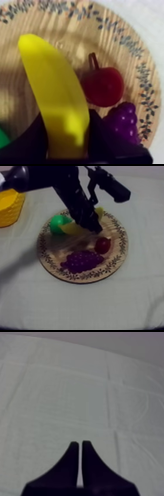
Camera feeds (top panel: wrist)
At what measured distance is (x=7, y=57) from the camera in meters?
0.21

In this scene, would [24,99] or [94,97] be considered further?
[24,99]

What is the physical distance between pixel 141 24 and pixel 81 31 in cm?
9.6

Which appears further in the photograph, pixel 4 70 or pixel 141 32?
pixel 141 32

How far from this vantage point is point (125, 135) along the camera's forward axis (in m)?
0.20

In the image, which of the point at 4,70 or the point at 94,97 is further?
the point at 4,70

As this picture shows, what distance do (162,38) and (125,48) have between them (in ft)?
0.25

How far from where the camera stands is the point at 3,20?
20.3 centimetres

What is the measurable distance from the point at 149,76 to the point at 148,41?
0.182 feet

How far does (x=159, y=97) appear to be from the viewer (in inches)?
9.34

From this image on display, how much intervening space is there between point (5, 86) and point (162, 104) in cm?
24.5

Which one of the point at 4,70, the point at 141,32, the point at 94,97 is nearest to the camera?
the point at 94,97

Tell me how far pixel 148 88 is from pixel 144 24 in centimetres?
9.9

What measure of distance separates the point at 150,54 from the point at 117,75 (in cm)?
6.7

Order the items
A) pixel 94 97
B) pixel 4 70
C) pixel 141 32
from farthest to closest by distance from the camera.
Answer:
pixel 141 32 → pixel 4 70 → pixel 94 97

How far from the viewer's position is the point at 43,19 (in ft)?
0.70

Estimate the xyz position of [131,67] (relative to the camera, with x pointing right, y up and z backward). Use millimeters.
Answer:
(71, 21, -231)

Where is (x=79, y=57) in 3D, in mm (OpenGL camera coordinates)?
(-3, 33, -229)

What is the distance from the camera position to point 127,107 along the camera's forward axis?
220mm

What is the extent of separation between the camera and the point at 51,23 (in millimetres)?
215

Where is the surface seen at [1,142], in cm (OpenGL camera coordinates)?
(-10.1, -7.8, -18.5)

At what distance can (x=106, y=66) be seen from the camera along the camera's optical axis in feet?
0.77

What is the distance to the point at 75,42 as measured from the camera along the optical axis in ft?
0.74
